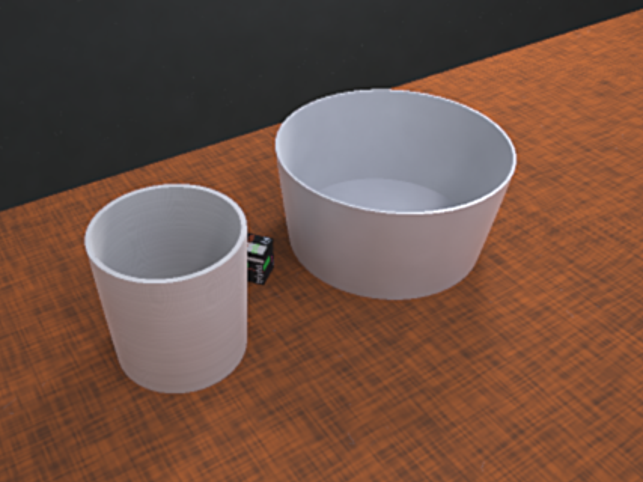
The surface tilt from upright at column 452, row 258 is 8°.
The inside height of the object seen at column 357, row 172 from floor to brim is 7.7 cm.
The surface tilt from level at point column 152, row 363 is 87°.
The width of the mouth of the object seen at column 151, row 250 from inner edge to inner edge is 8.4 cm.
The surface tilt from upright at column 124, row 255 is 2°.
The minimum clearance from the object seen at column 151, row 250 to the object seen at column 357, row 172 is 5.4 cm.
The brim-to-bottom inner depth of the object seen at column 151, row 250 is 8.6 cm.
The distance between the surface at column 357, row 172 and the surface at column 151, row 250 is 21.2 cm.
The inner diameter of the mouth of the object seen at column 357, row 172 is 16.2 cm.
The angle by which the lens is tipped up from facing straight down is 51°.
